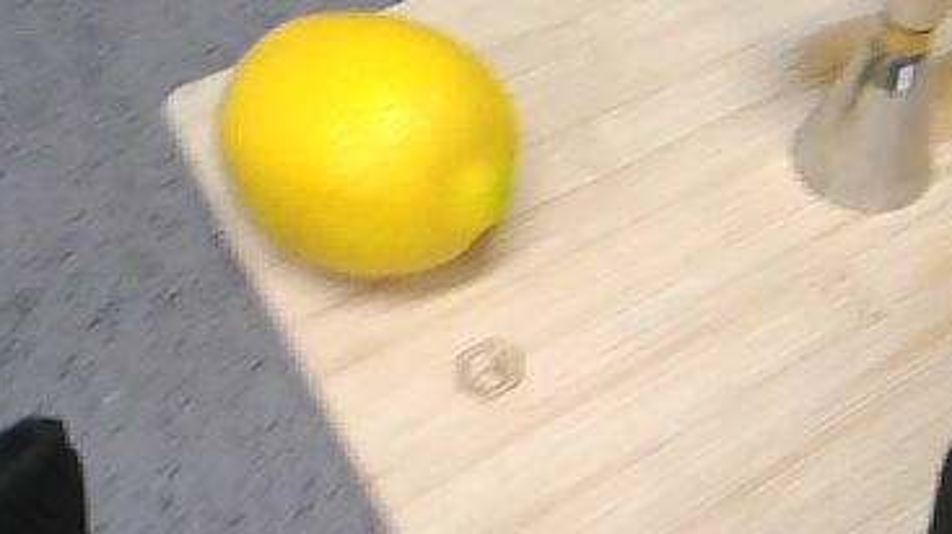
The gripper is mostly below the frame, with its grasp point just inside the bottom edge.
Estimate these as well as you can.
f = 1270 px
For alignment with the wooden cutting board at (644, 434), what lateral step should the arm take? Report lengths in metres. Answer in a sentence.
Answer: The side-to-side move that centers the gripper on the wooden cutting board is 0.035 meters to the right.
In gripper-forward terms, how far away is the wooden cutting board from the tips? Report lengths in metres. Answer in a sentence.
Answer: Looking down the gripper's axis, the fingertips are behind the wooden cutting board by 0.175 meters.
